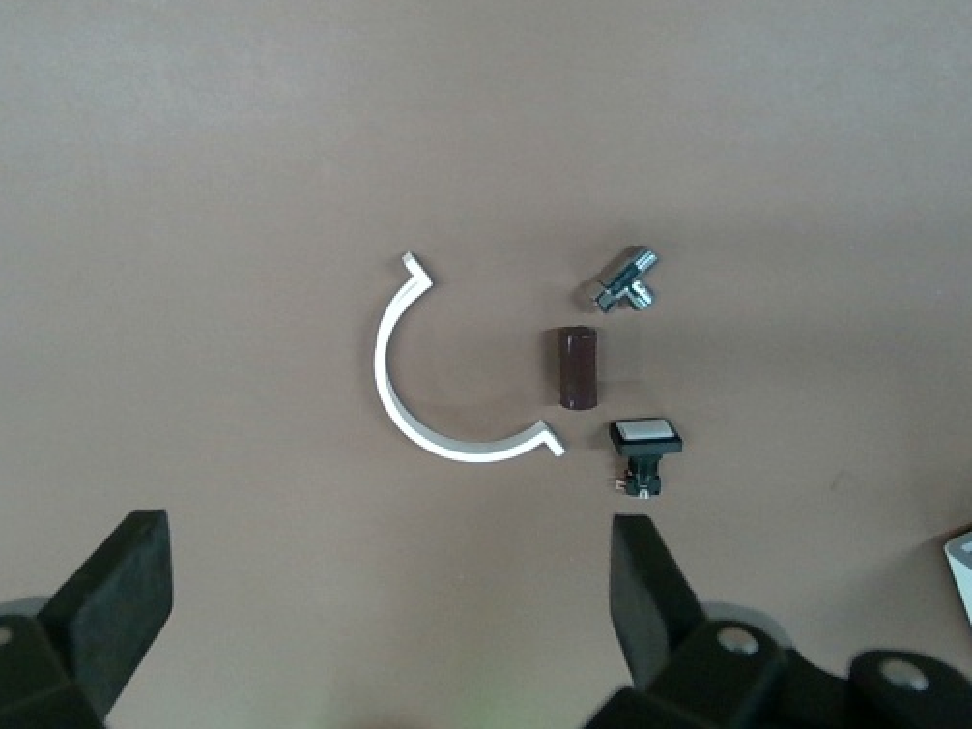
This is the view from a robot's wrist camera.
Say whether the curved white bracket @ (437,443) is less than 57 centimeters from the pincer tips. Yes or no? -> Yes.
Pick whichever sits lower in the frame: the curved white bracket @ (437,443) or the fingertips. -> The fingertips.
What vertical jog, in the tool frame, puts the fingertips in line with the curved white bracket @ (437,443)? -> 11.1 centimeters down.
